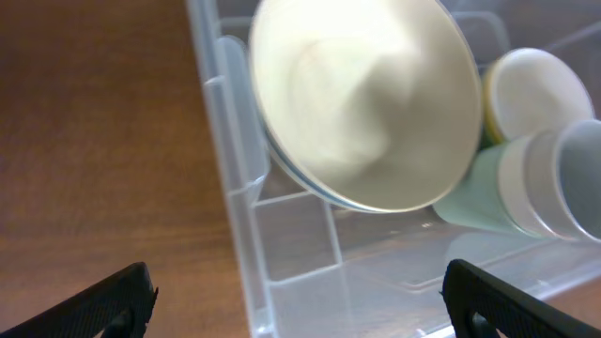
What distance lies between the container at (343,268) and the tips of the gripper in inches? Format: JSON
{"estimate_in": 7.5}

